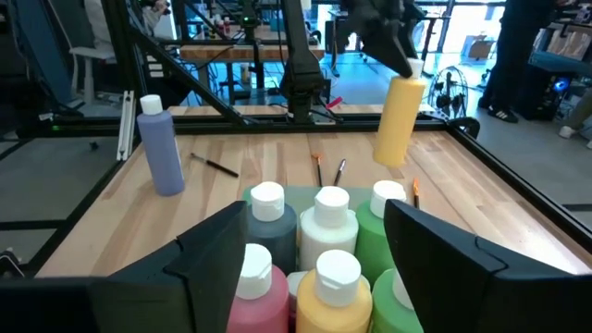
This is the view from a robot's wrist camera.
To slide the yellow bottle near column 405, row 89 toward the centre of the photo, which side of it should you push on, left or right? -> right
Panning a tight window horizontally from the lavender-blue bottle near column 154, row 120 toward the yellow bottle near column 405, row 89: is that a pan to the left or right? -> right
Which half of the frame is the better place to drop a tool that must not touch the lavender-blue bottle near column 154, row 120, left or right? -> right
